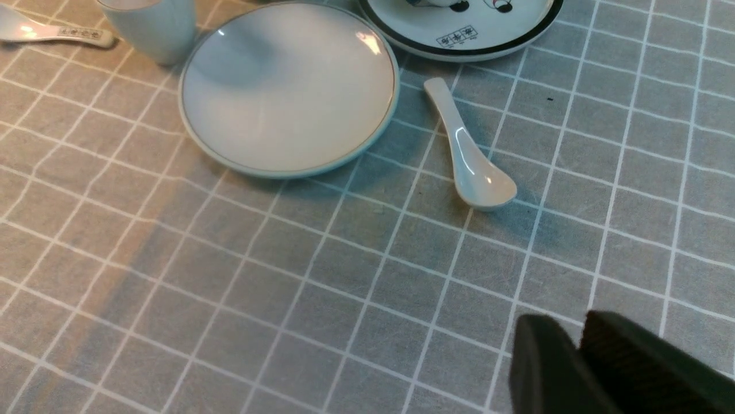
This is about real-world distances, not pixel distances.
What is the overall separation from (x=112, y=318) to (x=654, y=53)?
493 millimetres

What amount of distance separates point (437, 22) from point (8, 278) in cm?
40.6

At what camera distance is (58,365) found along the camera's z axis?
353 millimetres

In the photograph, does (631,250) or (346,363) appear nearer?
(346,363)

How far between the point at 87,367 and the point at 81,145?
18.6 centimetres

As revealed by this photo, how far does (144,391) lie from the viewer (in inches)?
13.56

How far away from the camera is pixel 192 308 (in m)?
0.369

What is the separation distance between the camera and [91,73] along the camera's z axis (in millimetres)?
467

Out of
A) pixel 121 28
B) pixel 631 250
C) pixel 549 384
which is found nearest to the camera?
pixel 549 384

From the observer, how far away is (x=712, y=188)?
1.323 feet

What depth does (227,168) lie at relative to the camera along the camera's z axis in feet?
1.376

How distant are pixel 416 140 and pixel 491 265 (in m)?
0.122

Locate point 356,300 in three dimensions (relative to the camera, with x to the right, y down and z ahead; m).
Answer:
(-0.015, 0.059, 0.369)

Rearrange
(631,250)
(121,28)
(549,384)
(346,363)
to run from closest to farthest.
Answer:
1. (549,384)
2. (346,363)
3. (631,250)
4. (121,28)

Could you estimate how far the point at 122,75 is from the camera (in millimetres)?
465

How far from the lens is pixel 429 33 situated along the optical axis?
18.63 inches

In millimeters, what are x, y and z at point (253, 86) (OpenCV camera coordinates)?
(-106, -111, 447)

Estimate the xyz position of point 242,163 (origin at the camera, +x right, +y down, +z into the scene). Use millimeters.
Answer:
(-105, -41, 403)

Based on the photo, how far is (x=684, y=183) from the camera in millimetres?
406

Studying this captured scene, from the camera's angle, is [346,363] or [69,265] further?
[69,265]

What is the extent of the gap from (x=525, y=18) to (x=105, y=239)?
1.313 feet

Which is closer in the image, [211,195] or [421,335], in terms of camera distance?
[421,335]
